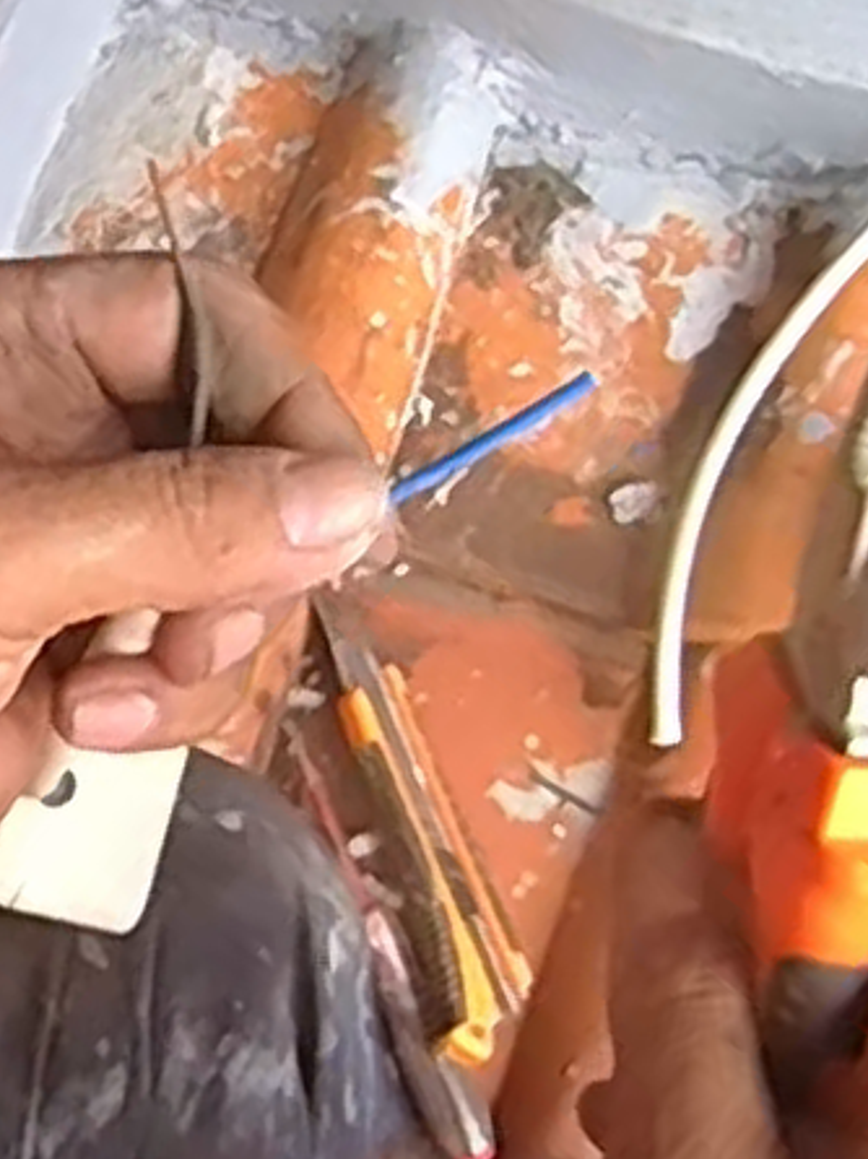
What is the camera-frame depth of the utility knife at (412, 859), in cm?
58.0
